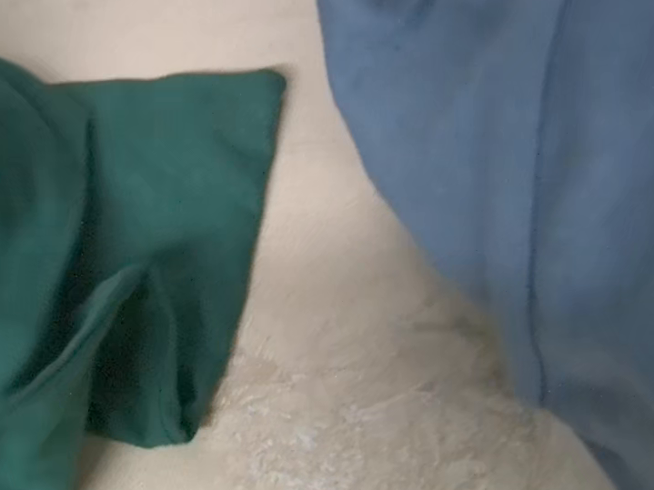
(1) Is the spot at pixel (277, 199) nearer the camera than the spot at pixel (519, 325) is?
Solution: no
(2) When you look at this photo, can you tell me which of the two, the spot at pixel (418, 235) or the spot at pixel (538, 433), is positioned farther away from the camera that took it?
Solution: the spot at pixel (538, 433)
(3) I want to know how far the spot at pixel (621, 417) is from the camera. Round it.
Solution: roughly 12 centimetres
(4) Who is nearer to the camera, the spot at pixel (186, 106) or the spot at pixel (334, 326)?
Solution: the spot at pixel (334, 326)
